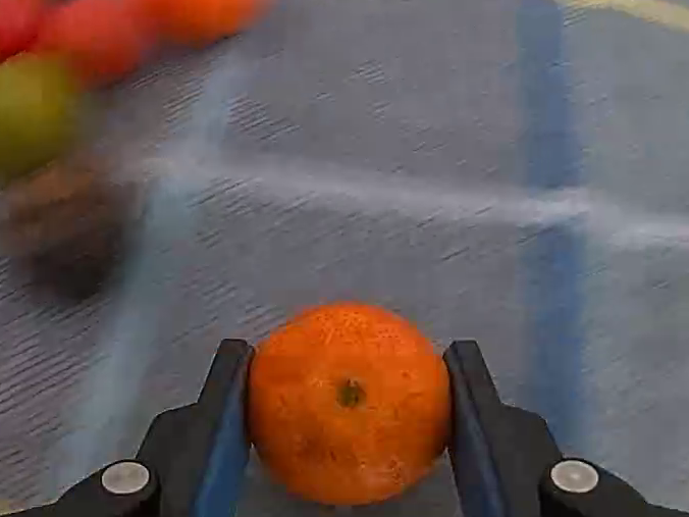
From the camera's view, which way should the green fruit near x=20, y=119 be slid if it is meant to get closer to the orange fruit near x=349, y=409 sideways: right or left?
right
Scanning the image from left to right, is the orange fruit near x=349, y=409 passed before the green fruit near x=20, y=119?
no
Cutting a taut straight cable from the camera to each object, which object, the green fruit near x=20, y=119 or the orange fruit near x=349, y=409, gets the shorter cable?
the orange fruit
